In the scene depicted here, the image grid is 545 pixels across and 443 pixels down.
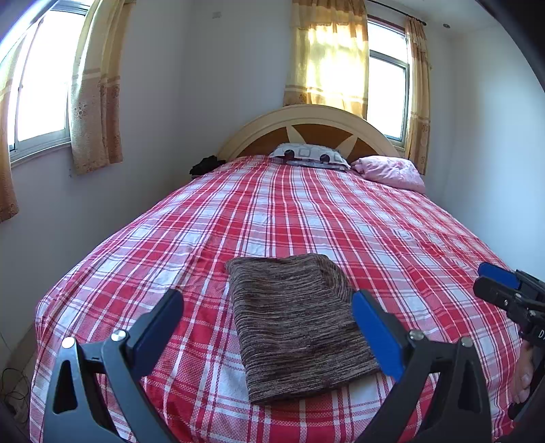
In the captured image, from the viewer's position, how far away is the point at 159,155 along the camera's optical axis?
1.652 m

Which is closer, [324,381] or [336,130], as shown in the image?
[324,381]

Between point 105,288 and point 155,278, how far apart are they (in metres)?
0.104

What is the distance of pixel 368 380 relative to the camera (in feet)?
0.610

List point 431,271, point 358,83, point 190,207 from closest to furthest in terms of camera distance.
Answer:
point 431,271 < point 190,207 < point 358,83

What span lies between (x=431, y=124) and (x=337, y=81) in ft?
3.523

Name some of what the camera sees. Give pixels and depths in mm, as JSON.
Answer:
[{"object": "brown striped knitted garment", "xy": [296, 323], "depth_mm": 251}]

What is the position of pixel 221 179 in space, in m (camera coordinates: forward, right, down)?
(0.965, -0.213, -0.249)

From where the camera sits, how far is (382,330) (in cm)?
7.0

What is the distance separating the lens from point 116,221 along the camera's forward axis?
1239 millimetres

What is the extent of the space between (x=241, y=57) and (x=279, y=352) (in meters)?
2.212

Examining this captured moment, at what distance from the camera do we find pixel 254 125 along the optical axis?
5.713 ft

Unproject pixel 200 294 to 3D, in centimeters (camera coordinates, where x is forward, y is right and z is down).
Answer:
(31.5, -10.6, 10.0)

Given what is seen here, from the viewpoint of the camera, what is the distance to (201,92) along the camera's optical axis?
1.671 meters

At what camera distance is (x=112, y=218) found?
46.96 inches

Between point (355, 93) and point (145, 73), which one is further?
point (355, 93)

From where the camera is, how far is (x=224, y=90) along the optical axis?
5.407 ft

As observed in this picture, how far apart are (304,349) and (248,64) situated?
2.161m
